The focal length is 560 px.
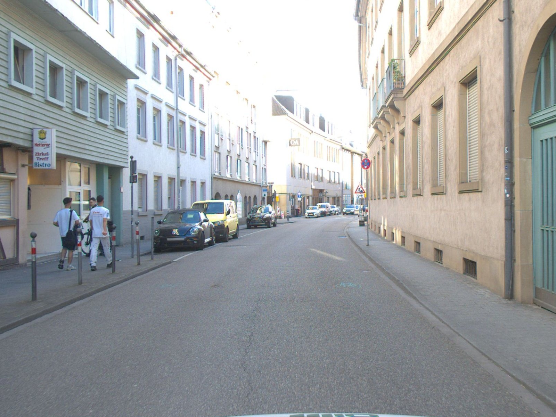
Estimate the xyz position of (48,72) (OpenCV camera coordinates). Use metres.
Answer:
(-6.18, -3.51, 15.45)

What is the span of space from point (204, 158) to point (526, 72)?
28.8 metres

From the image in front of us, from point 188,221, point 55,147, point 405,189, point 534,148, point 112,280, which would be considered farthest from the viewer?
point 188,221

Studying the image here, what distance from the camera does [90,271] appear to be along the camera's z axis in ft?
44.1

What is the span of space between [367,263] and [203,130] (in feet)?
75.8

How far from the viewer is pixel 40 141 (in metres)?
14.7

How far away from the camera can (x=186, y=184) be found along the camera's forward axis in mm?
32183

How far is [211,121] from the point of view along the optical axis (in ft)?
125

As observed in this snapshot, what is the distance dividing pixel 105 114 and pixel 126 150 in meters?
2.34

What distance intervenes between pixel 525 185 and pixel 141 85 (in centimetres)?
1981

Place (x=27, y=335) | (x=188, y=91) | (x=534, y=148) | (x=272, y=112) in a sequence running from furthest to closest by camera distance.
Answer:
(x=272, y=112)
(x=188, y=91)
(x=534, y=148)
(x=27, y=335)

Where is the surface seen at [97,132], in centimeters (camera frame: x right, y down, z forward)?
(-609, -245, 1929)

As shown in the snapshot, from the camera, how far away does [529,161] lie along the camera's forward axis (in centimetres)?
863

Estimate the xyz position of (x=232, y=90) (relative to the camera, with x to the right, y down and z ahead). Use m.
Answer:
(-3.57, -8.84, 44.40)

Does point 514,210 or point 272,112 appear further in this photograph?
point 272,112

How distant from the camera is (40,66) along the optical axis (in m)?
15.2

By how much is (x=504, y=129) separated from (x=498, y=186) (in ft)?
3.11

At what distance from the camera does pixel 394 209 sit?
72.1ft

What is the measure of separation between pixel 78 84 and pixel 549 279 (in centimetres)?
1480

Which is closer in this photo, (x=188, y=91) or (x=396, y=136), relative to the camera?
(x=396, y=136)

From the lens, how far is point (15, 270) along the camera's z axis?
13812mm

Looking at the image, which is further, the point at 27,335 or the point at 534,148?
the point at 534,148

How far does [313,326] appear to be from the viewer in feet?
23.7
